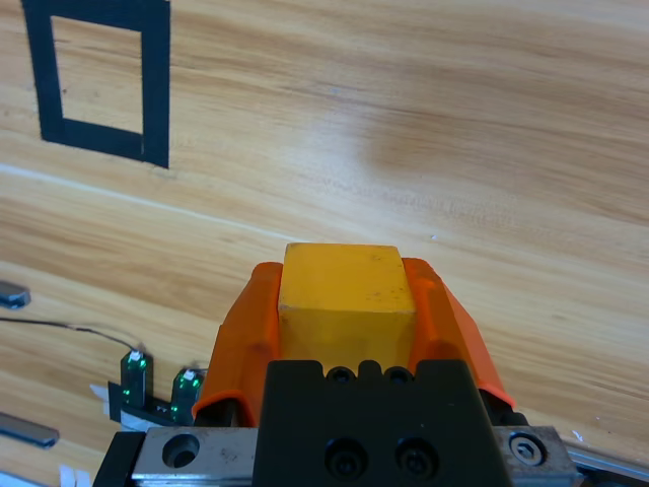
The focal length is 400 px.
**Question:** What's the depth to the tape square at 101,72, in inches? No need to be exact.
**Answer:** 10 inches, roughly.

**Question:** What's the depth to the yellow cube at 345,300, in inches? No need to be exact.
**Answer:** 5 inches, roughly.

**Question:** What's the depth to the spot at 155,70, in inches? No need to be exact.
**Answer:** 10 inches, roughly.

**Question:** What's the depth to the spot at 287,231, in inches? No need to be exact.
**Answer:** 11 inches, roughly.

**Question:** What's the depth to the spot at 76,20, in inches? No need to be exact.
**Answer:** 10 inches, roughly.

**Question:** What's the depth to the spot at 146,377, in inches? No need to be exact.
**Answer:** 14 inches, roughly.

